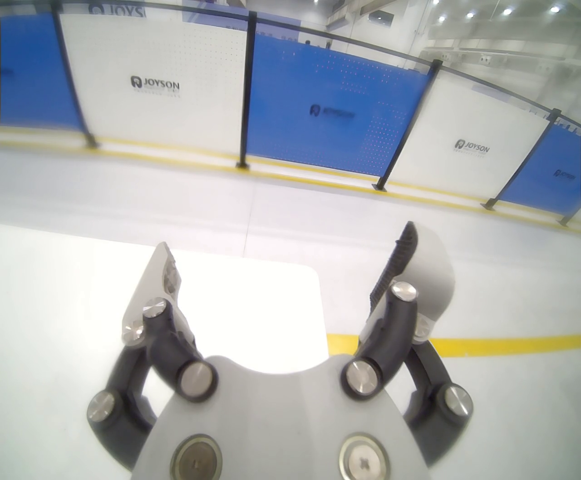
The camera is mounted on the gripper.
What distance separates the surface at (261, 202) from the floor seen at (291, 204)?
Answer: About 0.23 m
Going by depth from the camera, is the floor seen at (291, 204) the nearer one relative to the surface at (67, 241)? Write 1 for yes and 0 for no.
Answer: 0
Quick one: the surface at (476, 298) nearer the lens than the surface at (66, 98)? Write 1 for yes and 0 for no.
Answer: 1
I want to know how far the surface at (367, 142) is from the camera.
Answer: About 2.02 m
please estimate depth for the surface at (261, 202)
Answer: About 1.70 m
Looking at this photo, what's the depth of the surface at (148, 197)?
Answer: About 1.52 m
